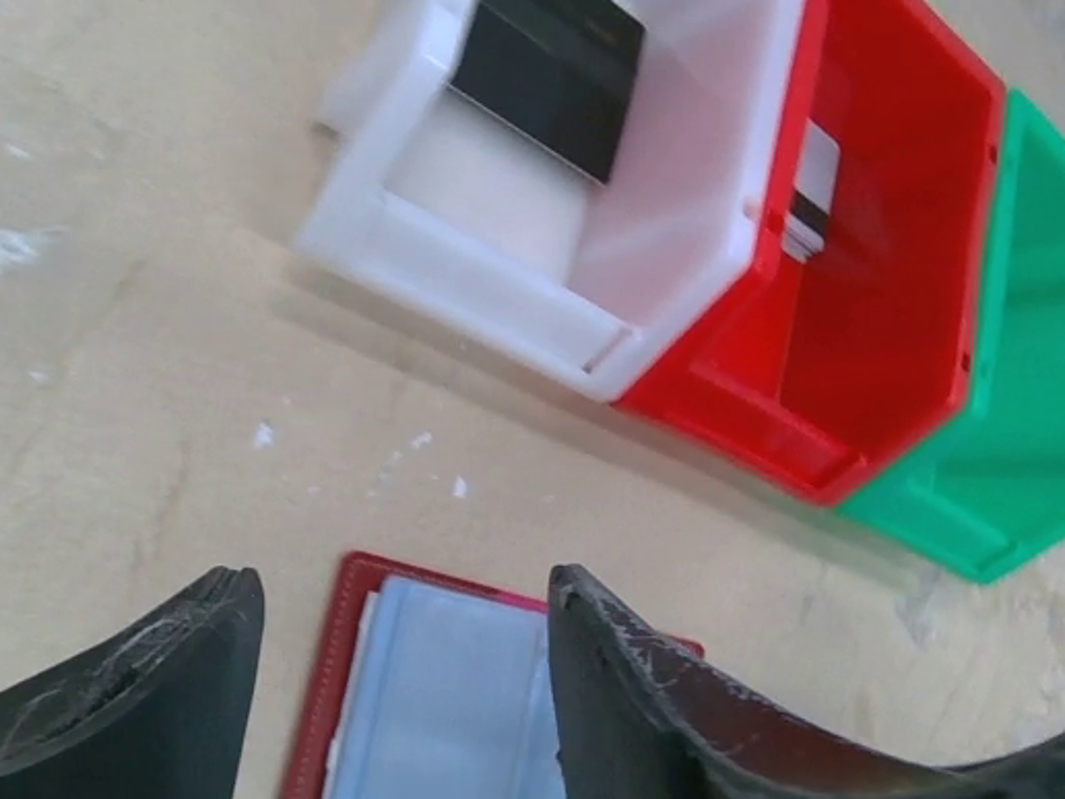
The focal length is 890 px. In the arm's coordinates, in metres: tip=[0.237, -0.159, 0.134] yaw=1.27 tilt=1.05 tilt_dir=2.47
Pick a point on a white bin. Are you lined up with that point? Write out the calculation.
White bin: at (611, 248)
Going straight down, the gripper lands at: (188, 567)
Gap right in the image ≈ 0.136 m
Gap up in the image ≈ 0.109 m
Image right, in the arm's axes = (cos(yaw), sin(yaw)) = (cos(1.27), sin(1.27)) = (0.296, 0.955)
Image up, in the arm's axes = (-sin(yaw), cos(yaw)) = (-0.955, 0.296)
Move = gap right * image right + gap up * image up = 0.136 * (0.296, 0.955) + 0.109 * (-0.955, 0.296) = (-0.064, 0.162) m
Goal = tip + move = (0.237, -0.159) + (-0.064, 0.162) = (0.173, 0.003) m
Distance to move = sqrt((-0.064)^2 + 0.162^2) = 0.174 m
Lined up (within 0.02 m)? 0.174 >= 0.02, so no
